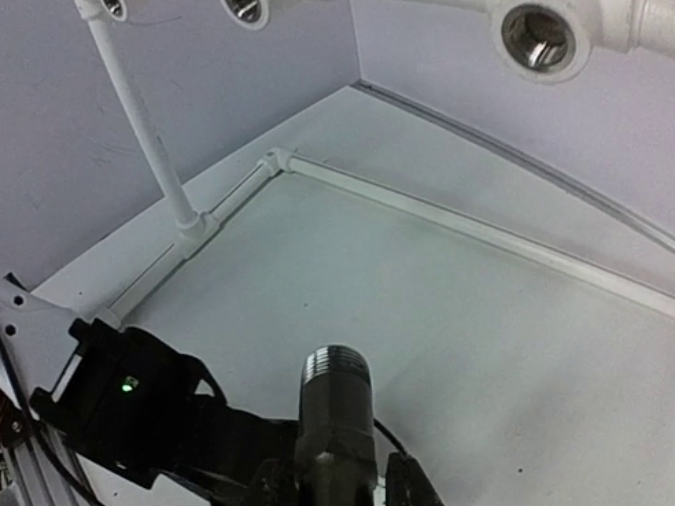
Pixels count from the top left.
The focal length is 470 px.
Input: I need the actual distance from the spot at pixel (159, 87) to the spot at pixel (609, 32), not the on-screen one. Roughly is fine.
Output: 661 mm
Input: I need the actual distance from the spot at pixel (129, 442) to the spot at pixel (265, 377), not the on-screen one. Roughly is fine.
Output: 272 mm
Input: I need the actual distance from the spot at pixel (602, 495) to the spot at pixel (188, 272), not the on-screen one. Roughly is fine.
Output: 560 mm
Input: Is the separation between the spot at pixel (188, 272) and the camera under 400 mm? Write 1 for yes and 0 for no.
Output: 0
